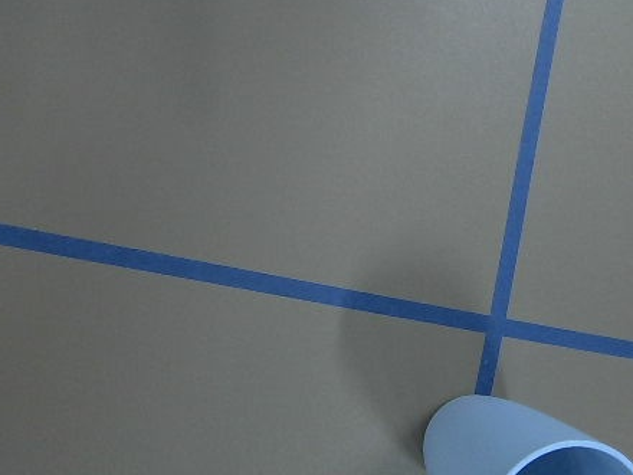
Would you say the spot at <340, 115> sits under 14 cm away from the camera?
No
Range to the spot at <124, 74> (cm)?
33.1 cm
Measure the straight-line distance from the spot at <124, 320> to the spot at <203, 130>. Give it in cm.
10.2 cm
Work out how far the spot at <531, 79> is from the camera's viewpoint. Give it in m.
0.363 m
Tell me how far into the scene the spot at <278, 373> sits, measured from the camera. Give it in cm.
35.3 cm
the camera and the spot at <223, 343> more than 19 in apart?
No
